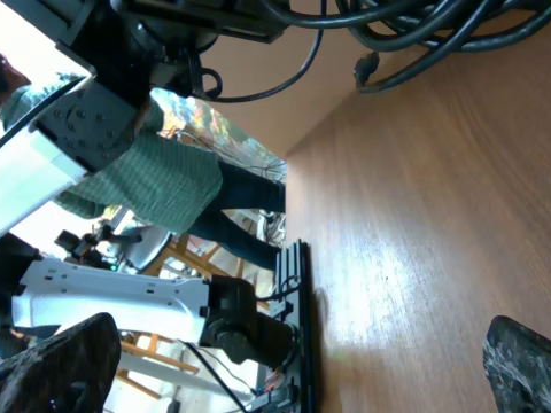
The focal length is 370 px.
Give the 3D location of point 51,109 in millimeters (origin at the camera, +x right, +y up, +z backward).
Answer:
(-164, 71, -284)

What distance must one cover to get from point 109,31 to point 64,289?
10.94 inches

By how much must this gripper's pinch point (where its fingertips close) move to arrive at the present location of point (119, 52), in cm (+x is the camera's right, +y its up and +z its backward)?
(-11.7, 14.4, -17.7)

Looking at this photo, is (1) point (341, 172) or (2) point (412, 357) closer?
(2) point (412, 357)

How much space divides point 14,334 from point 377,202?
0.506m

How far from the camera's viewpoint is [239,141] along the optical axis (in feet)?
9.278

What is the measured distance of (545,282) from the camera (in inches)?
12.94

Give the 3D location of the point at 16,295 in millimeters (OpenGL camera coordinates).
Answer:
(-260, -90, -393)

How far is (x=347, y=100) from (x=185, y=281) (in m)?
0.595

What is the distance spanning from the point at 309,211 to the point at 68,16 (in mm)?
537

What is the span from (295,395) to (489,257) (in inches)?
11.30

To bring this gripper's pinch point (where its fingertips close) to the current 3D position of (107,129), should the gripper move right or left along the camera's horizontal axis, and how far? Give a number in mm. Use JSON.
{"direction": "left", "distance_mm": 134}

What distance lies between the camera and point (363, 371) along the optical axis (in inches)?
17.38

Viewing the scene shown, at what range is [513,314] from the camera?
0.336 meters

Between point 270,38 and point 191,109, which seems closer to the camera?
point 270,38

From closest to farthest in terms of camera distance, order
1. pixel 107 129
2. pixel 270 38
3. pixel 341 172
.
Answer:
pixel 270 38 < pixel 107 129 < pixel 341 172

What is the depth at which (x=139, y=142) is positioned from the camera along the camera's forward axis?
140.9 cm

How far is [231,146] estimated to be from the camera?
2861 mm

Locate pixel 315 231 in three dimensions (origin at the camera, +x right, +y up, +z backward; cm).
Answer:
(7.4, -4.5, -68.4)

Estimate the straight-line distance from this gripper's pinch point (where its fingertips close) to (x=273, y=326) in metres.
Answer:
0.427

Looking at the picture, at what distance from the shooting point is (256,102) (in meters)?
0.900

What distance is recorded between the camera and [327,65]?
0.827 meters

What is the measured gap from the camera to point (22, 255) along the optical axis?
0.424 meters

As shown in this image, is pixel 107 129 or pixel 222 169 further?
pixel 222 169

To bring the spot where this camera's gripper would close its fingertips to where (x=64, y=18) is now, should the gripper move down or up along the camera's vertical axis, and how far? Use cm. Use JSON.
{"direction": "up", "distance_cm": 16.2}

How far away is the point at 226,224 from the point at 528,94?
4.636 ft

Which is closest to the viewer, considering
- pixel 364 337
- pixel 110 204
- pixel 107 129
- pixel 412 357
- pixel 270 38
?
pixel 270 38
